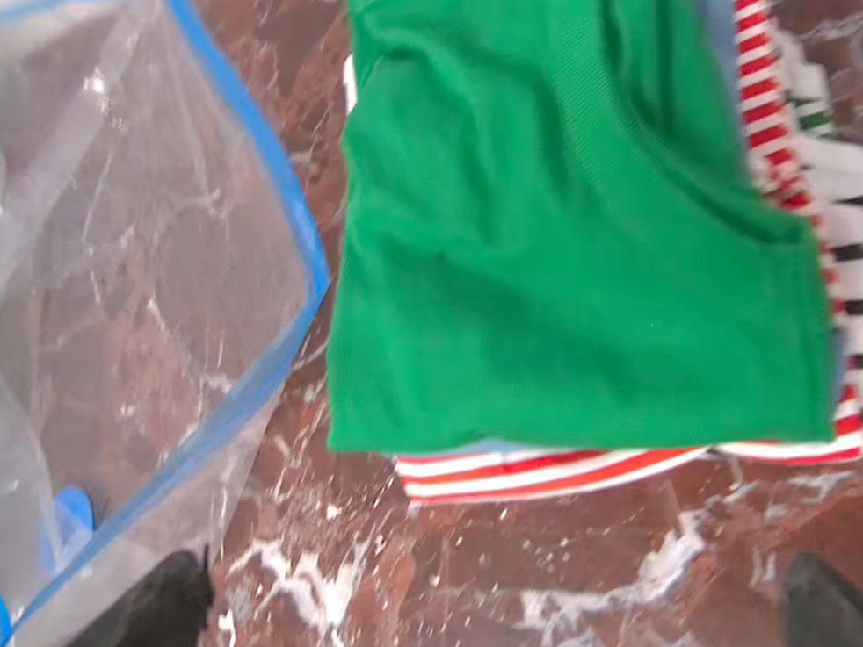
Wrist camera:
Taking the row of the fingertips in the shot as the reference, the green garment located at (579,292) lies above it.
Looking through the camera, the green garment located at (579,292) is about 21.7 cm away.
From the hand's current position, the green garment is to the right.
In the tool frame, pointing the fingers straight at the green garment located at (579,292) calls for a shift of 3.2 cm to the right and 2.5 cm down.
